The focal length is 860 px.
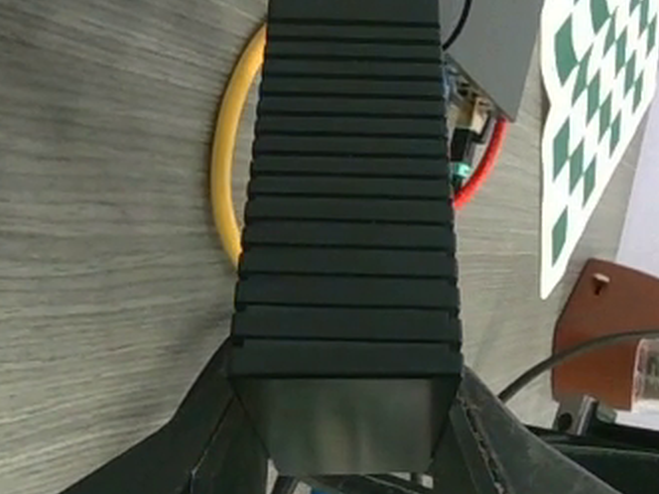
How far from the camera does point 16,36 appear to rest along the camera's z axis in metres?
0.19

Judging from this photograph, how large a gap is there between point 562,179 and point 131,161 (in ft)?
1.43

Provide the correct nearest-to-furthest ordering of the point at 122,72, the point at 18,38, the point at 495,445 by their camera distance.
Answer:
the point at 495,445
the point at 18,38
the point at 122,72

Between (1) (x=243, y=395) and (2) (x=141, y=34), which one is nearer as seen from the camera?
(1) (x=243, y=395)

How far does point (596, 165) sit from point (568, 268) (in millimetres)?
87

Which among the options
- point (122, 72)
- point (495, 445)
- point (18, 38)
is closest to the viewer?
point (495, 445)

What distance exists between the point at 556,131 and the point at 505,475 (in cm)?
50.1

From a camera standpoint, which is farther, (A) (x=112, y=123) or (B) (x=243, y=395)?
(A) (x=112, y=123)

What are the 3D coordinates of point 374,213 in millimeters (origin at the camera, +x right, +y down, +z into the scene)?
(6, -5, 117)

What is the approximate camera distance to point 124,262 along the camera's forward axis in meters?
0.23

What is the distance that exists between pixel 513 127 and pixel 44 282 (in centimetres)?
33.5

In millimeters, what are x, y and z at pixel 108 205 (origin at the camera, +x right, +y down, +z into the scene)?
(-56, -10, 220)

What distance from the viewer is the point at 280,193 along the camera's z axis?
11.9 cm

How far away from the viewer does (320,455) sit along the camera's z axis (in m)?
0.12

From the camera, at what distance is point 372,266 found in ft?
0.37

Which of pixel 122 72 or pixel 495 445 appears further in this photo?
pixel 122 72

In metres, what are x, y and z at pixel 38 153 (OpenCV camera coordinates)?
(-0.066, -0.021, 0.198)

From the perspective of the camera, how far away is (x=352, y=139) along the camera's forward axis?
12.3 cm

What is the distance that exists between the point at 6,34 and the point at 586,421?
18.8 cm

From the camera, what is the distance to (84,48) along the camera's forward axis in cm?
20.3

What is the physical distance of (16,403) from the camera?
8.11 inches

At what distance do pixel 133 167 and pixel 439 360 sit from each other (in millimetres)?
140

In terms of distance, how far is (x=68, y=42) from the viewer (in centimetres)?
19.8
